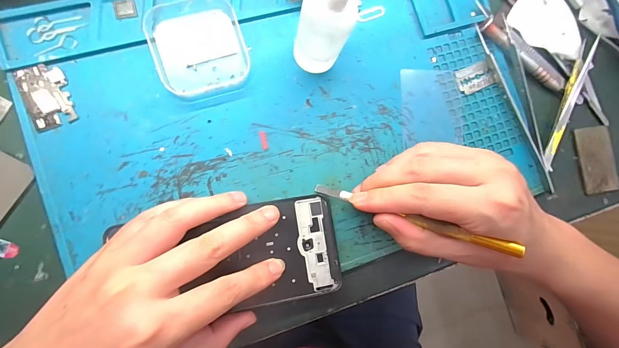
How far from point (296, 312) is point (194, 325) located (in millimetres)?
84

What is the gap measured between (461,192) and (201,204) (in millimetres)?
160

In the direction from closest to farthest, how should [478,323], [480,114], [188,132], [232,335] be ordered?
[232,335] → [188,132] → [480,114] → [478,323]

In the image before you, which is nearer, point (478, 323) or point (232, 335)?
point (232, 335)

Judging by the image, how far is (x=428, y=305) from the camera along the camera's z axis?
1.090 meters

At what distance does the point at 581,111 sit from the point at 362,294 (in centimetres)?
26.2

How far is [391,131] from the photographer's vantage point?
0.799 feet

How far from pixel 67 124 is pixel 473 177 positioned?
27.2 centimetres

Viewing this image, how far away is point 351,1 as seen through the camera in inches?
9.57

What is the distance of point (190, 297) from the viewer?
165 mm

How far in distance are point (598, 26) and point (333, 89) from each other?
10.83 inches

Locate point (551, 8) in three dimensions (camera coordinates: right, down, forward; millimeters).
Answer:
(219, -150, 267)

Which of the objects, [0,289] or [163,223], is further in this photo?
[0,289]

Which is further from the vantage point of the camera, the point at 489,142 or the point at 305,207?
the point at 489,142

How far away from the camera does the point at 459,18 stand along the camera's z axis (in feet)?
0.846

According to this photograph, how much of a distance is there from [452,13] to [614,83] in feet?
0.566

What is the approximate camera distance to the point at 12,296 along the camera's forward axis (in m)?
0.196

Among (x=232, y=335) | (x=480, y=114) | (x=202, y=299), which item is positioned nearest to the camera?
(x=202, y=299)

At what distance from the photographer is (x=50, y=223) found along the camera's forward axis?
20.0 centimetres

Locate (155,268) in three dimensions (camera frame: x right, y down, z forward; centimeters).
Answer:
(-8.3, 5.1, 16.0)

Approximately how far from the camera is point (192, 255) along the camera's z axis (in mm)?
171

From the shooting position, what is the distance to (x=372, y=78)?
245 mm

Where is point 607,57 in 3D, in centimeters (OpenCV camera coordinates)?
(28.0, -10.9, 27.8)
